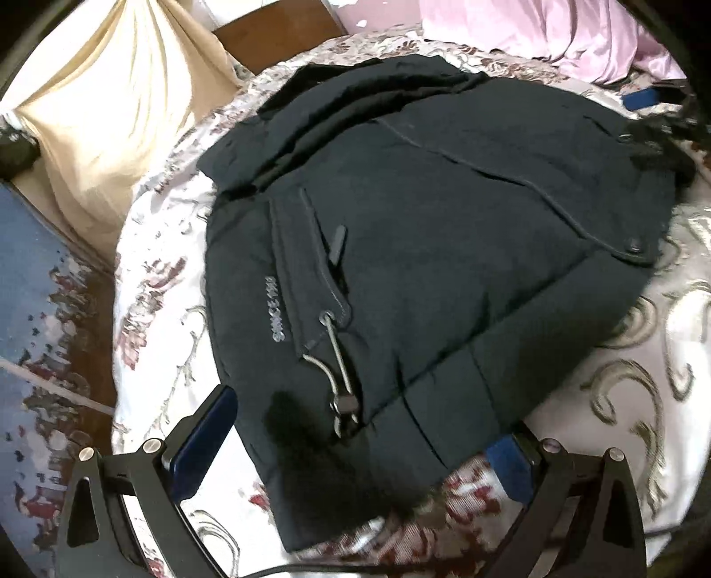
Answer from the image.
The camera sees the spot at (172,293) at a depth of 0.24 m.
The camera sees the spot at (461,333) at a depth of 0.11 m.
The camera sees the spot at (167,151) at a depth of 0.74 m.
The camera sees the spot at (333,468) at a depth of 0.10 m.
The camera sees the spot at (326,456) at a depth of 0.11 m.
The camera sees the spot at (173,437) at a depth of 0.07 m.
